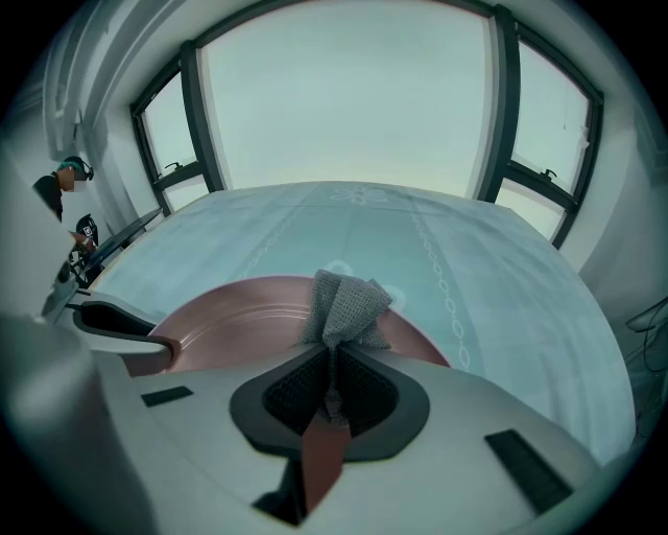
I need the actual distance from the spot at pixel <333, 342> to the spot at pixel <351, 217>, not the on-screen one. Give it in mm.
Around 246 millimeters

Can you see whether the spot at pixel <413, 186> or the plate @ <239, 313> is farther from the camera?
The spot at pixel <413, 186>

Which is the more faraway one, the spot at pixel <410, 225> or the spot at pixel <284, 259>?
The spot at pixel <410, 225>

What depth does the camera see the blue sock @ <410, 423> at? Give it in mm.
Not in this picture

